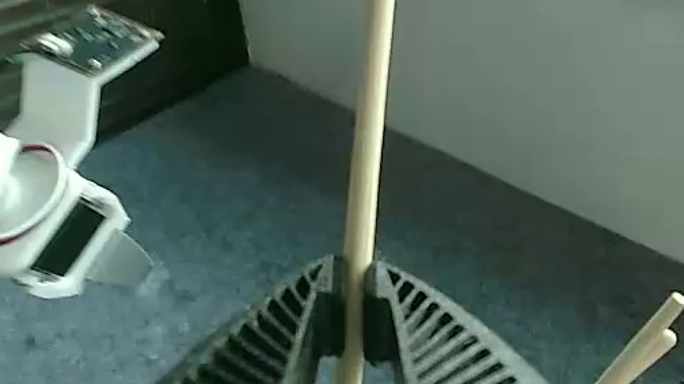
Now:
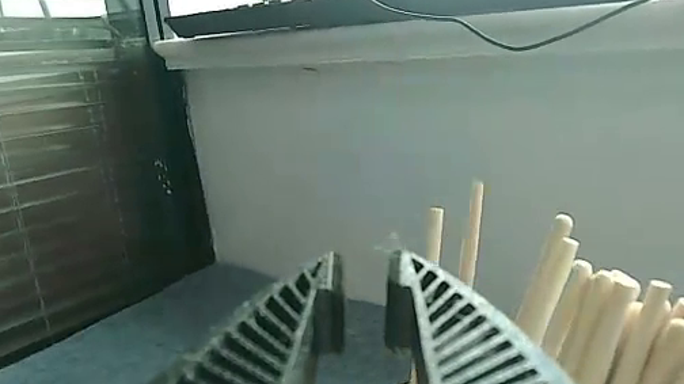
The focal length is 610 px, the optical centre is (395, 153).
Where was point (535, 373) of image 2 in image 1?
on the gripper
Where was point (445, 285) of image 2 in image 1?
on the gripper
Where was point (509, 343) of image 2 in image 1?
on the gripper
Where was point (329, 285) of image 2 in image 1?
on the gripper
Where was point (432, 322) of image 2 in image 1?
on the gripper
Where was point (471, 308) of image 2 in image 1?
on the gripper
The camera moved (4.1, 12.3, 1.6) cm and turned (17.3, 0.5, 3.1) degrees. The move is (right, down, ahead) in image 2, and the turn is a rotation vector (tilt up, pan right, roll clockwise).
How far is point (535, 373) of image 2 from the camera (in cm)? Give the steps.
Same point in image 1: it moves with the camera, so can't triangulate
Depth ≈ 9.4 cm
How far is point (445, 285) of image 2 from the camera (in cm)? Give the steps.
Same point in image 1: it moves with the camera, so can't triangulate
Depth ≈ 12.0 cm
